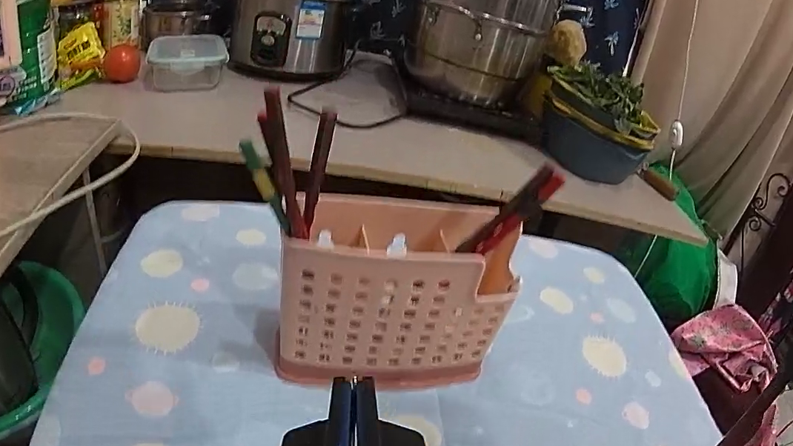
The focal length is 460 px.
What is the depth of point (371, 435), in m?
0.093
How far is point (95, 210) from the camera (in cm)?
66.4
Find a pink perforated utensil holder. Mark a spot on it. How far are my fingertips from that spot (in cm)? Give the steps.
Where the fingertips would meet: pixel (353, 389), depth ~ 13.1 cm
Pink perforated utensil holder: pixel (383, 313), depth ~ 33.0 cm
Ahead = object depth - fingertip depth = 33.0 - 13.1 = 19.9 cm
Right of the fingertips ~ 2.2 cm
Down from the fingertips ~ -0.4 cm
Straight-line distance = sqrt(ahead**2 + right**2 + down**2) = sqrt(19.9**2 + 2.2**2 + (-0.4)**2) = 20.0 cm
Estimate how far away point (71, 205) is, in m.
0.594
